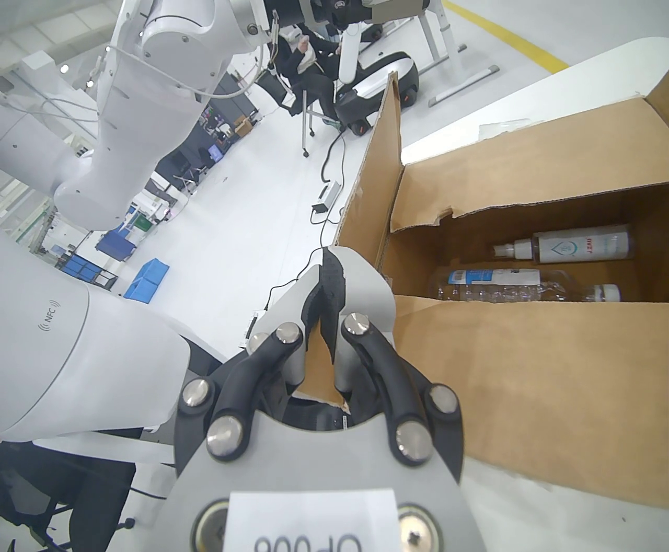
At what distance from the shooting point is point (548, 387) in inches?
5.49

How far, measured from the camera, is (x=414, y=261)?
307mm

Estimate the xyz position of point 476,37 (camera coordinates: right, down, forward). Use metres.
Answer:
(1.329, -1.966, 1.931)

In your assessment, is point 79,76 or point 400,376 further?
point 79,76

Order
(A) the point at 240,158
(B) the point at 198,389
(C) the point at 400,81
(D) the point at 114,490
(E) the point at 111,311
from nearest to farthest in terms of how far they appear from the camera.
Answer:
(B) the point at 198,389 < (E) the point at 111,311 < (D) the point at 114,490 < (C) the point at 400,81 < (A) the point at 240,158

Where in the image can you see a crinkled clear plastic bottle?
(512, 288)

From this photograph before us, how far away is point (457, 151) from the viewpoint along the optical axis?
0.28 meters

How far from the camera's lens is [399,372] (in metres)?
0.07

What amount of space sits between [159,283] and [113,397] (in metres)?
3.09

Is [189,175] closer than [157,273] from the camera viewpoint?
No

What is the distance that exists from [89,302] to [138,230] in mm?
4968

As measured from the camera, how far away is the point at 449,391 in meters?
0.07

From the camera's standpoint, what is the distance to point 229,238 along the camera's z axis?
2.49 meters

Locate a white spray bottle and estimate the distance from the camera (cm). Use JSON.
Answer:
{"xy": [576, 246], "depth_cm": 25.7}

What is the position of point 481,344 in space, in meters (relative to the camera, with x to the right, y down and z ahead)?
(0.118, 0.057, 0.179)

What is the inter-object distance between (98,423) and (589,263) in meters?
0.63

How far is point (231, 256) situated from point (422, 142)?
2012 mm

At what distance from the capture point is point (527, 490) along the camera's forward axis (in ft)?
0.67

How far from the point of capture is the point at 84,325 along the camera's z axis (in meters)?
0.30
